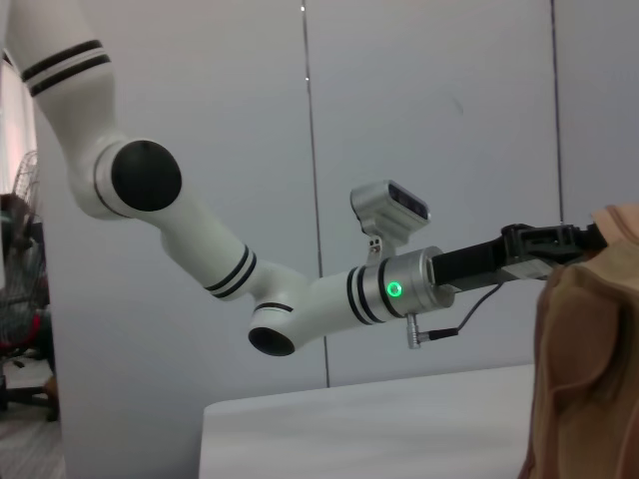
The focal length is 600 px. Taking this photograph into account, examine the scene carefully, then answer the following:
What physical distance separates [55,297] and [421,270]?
1.897 ft

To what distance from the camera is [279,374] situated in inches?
36.72

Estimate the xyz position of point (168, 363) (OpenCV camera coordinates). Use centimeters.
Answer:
(-23.6, 18.3, 90.7)

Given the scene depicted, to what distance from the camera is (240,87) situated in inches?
35.46

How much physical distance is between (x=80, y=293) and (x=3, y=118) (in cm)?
193.9

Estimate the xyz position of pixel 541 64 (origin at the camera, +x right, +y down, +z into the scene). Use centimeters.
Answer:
(34.4, -28.3, 97.4)

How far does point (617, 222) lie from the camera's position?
1.400 ft

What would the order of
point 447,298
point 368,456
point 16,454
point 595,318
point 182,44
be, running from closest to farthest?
point 595,318
point 447,298
point 368,456
point 182,44
point 16,454

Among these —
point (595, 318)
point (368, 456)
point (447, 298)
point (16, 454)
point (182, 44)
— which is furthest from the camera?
point (16, 454)

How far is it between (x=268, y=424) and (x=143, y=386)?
22.1 cm

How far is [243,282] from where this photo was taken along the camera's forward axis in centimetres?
61.7

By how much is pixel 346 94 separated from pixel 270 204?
205 millimetres

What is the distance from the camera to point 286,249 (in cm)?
92.1

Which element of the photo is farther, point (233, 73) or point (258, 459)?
point (233, 73)

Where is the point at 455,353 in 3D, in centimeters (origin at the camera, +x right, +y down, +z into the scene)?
(20.7, 18.1, 97.1)

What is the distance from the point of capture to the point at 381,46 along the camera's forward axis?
0.930m

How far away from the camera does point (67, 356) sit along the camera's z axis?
88.7cm

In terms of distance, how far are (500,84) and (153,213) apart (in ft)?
2.124

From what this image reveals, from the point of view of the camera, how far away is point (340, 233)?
932 mm

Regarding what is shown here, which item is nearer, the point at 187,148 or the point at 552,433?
the point at 552,433

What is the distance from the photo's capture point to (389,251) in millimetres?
619

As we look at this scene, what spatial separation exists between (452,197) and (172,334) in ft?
1.582

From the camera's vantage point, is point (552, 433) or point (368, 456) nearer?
point (552, 433)
